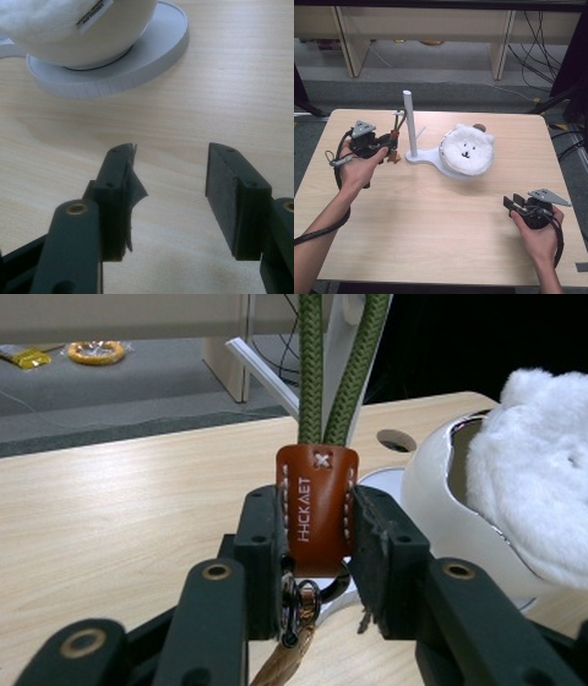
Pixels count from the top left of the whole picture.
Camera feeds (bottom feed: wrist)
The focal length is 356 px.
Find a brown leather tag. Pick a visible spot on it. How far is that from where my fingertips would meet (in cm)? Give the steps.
Where the fingertips would meet: at (317, 513), depth ≈ 11.4 cm
Brown leather tag: at (317, 507), depth ≈ 10.3 cm
Forward = object depth − fingertip depth = 10.3 − 11.4 = -1.1 cm
Right of the fingertips ≈ -0.1 cm
Down from the fingertips ≈ -0.3 cm
Straight-line distance = √(forward² + right² + down²) = √((-1.1)² + (-0.1)² + (-0.3)²) = 1.1 cm
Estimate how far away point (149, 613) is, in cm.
22.7
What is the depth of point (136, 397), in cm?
162.3
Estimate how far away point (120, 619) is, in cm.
22.2
